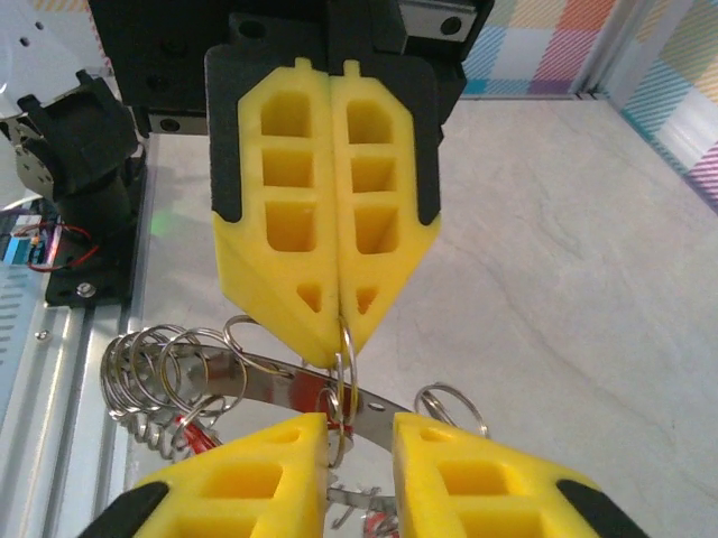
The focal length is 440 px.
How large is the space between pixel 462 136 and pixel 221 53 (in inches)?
22.83

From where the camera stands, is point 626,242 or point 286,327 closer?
point 286,327

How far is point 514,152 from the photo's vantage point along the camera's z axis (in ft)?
2.012

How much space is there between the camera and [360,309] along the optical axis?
94mm

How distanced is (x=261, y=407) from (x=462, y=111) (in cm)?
52.6

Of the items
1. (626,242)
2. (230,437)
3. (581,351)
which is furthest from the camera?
(626,242)

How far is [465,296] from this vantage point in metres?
0.446

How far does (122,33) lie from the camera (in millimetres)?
100

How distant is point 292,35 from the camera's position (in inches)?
3.99

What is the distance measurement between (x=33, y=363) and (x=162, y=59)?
0.348m

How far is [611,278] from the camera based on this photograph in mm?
484

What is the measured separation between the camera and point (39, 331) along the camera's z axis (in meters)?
0.370

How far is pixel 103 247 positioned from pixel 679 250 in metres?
0.640

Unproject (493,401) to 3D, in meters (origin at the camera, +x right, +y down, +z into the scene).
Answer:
(0.120, 0.113, 0.378)

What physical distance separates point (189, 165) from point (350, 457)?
1.241 ft

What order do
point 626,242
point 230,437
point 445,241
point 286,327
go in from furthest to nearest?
point 626,242 → point 445,241 → point 230,437 → point 286,327

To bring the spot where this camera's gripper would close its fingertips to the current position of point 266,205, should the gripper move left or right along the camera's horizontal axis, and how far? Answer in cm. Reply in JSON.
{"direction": "left", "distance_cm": 1.9}

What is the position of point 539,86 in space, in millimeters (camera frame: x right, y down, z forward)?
(341, -339, 806)

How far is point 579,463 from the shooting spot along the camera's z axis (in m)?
0.353

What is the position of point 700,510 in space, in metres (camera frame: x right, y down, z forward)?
(0.269, 0.187, 0.341)

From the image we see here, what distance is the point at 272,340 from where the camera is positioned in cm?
39.0

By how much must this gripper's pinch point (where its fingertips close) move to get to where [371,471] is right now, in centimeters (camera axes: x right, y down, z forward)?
(1.2, 11.7, 23.9)

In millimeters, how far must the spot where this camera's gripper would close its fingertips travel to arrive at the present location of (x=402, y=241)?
43

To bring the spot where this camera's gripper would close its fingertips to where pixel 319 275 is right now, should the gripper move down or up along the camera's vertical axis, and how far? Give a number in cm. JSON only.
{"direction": "up", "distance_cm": 3.4}

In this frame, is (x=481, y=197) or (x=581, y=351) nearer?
(x=581, y=351)

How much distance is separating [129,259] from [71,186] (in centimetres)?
8.6
